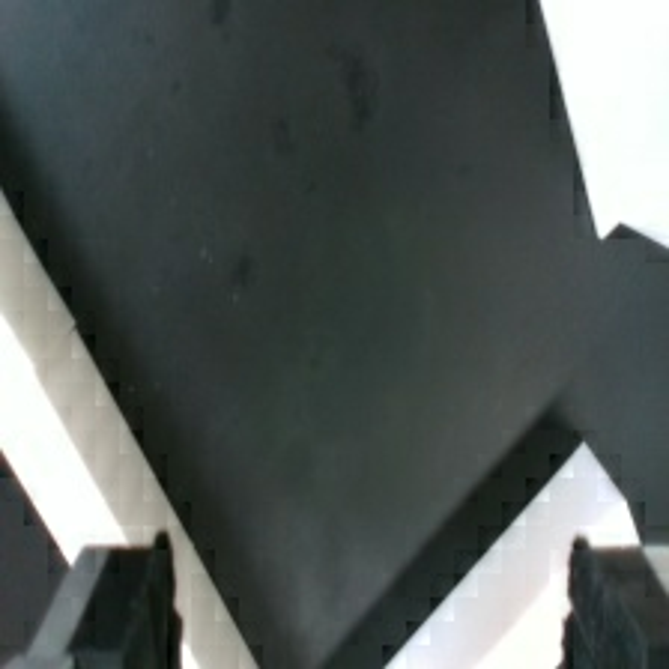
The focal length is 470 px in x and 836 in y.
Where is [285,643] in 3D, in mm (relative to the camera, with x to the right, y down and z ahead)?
(-25, 81, 215)

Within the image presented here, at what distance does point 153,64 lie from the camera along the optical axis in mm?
173

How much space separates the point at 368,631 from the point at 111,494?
0.376 feet

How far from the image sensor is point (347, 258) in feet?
0.62

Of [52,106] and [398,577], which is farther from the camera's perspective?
[398,577]

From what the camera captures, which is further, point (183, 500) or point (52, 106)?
point (183, 500)

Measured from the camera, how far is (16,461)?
0.534 ft

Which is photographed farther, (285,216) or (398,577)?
(398,577)

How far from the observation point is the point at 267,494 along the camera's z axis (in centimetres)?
20.3

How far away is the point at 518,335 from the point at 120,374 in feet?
0.54

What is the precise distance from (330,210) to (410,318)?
0.04 m

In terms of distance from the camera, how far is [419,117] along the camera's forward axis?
18.1 centimetres

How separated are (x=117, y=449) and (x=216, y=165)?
73mm

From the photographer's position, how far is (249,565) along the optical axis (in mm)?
208

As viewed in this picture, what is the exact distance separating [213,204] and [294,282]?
1.39 inches

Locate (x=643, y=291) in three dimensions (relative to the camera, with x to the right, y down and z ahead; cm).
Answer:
(12.7, -0.9, 19.7)

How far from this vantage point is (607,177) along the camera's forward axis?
0.18 metres

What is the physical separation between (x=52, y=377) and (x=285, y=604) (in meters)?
0.11

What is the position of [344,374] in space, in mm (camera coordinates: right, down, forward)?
(2, 11, 196)

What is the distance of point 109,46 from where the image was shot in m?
0.17

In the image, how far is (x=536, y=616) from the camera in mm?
186
